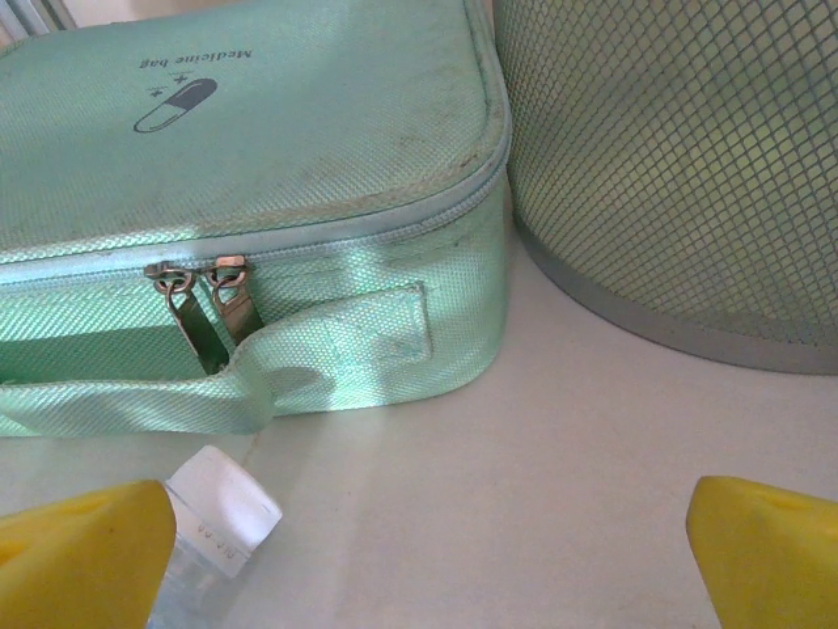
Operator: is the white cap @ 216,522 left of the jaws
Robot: Yep
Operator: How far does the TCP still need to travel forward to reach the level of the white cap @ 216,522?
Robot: 2.5 cm
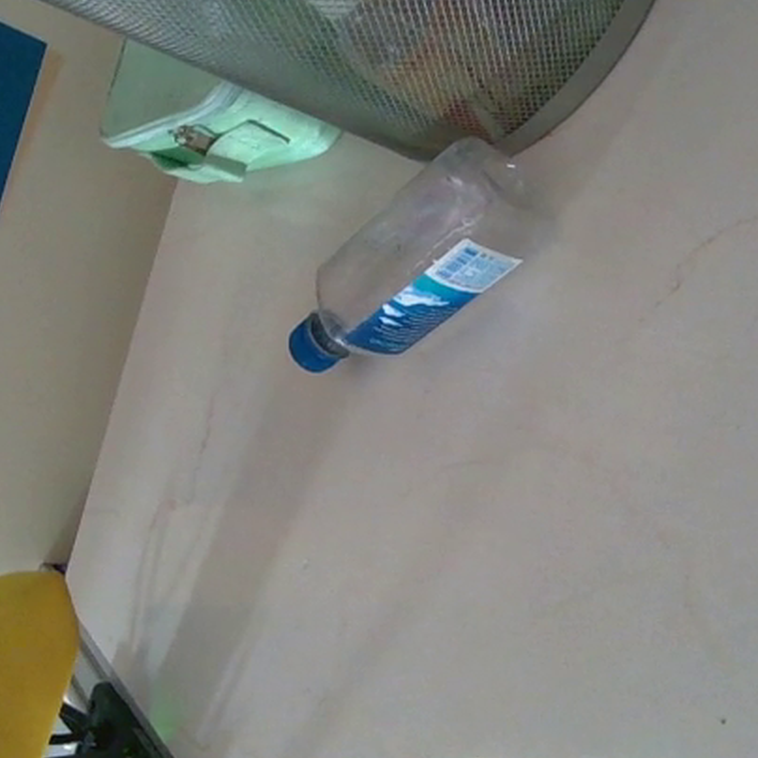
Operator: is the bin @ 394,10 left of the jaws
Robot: Yep
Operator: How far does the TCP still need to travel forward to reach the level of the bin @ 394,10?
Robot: 24.8 cm
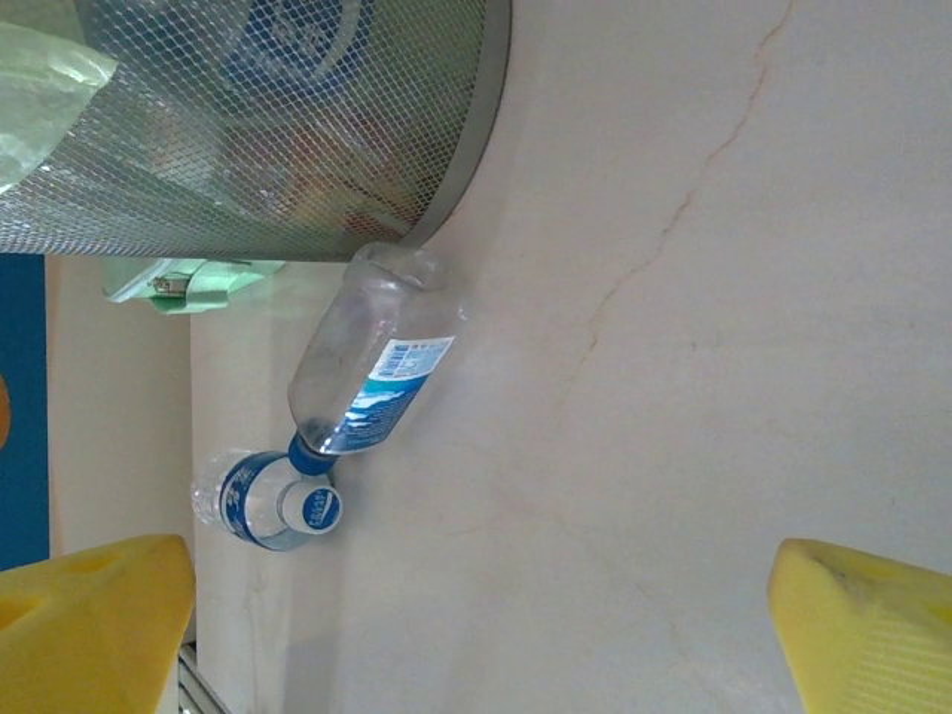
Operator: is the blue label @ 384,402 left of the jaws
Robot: Yep
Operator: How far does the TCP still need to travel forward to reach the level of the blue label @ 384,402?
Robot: 18.9 cm
